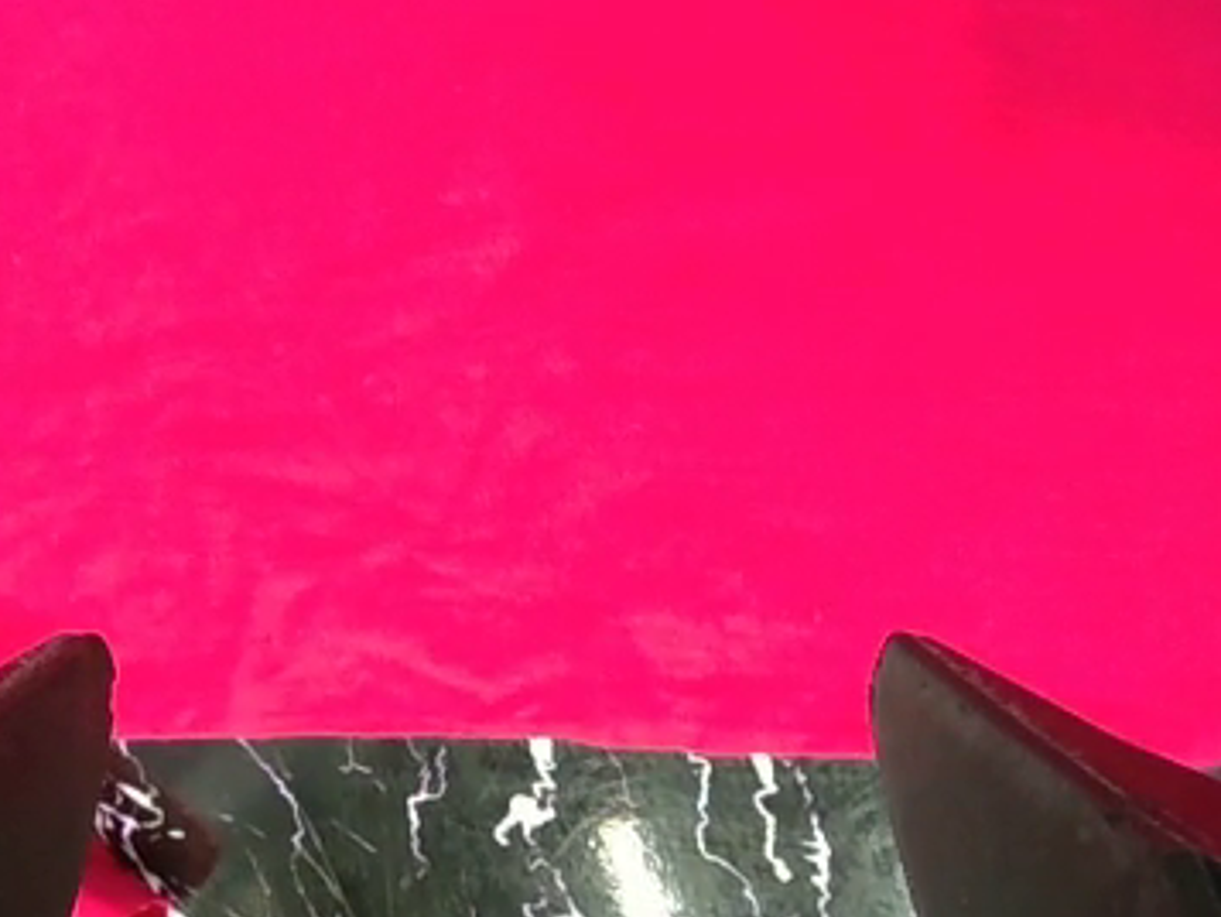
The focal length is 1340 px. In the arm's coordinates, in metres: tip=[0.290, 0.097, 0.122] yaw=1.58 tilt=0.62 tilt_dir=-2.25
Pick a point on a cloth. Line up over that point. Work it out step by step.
Cloth: pixel (569, 196)
Going straight down, the gripper lands at: (797, 344)
Gap right in the picture ≈ -0.044 m
Gap up in the picture ≈ 0.021 m
Picture right, in the arm's axes = (cos(yaw), sin(yaw)) = (cos(1.58), sin(1.58)) = (-0.009, 1.000)
Picture up, in the arm's axes = (-sin(yaw), cos(yaw)) = (-1.000, -0.009)
Move = gap right · picture right + gap up · picture up = -0.044 · (-0.009, 1.000) + 0.021 · (-1.000, -0.009) = (-0.021, -0.044) m
Goal = tip + move = (0.290, 0.097) + (-0.021, -0.044) = (0.269, 0.053) m
Distance to move = √((-0.021)² + (-0.044)²) = 0.049 m
Lined up to begin with (within 0.02 m)? 0.049 ≥ 0.02, so no
